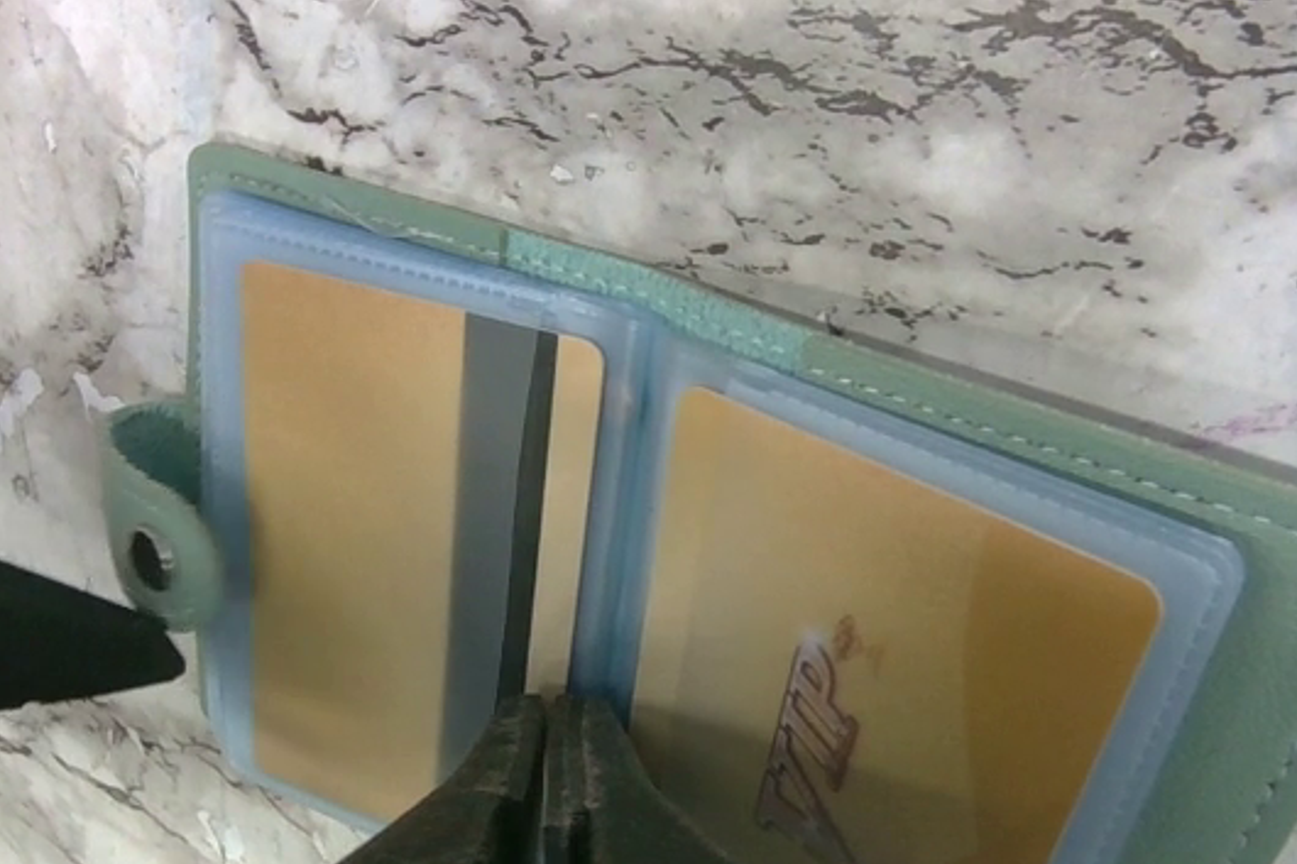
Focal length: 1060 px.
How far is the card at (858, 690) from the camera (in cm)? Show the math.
Real span ≈ 5.2 cm
Edges: (649, 599), (1079, 787)
Apparent span = √((1079 − 649)² + (787 − 599)²) = 469 px
Depth = focal length × real span ÷ apparent span = 1060 × 5.2 ÷ 469 = 11.8 cm
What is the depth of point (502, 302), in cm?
12.8
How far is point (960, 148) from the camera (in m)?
0.103
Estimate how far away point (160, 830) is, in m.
0.237
